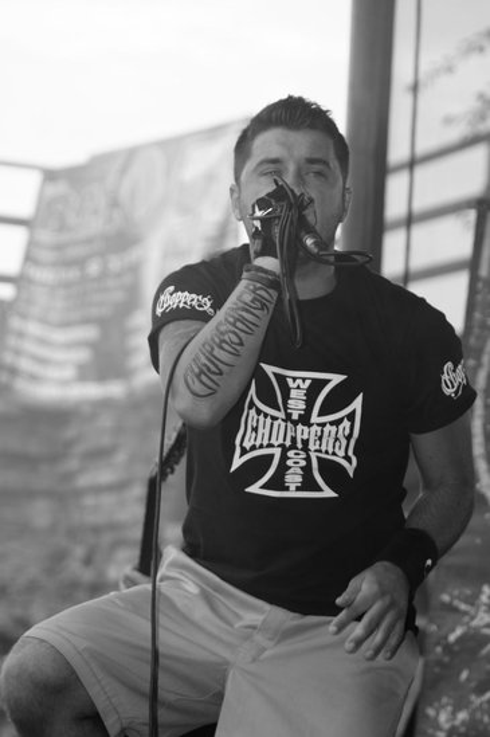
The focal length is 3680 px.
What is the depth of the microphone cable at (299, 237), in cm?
513.0
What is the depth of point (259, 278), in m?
5.115
